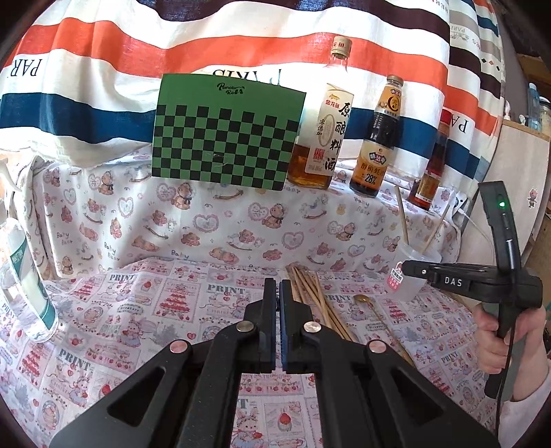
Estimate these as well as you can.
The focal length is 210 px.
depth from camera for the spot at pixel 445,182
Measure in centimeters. 37 cm.
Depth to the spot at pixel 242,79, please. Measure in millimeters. 188 mm.
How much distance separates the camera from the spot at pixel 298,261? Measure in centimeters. 35 cm.
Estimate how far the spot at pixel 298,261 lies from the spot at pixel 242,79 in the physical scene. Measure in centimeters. 28 cm.
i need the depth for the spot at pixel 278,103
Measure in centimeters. 21 cm.
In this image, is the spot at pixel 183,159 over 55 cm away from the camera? Nope.
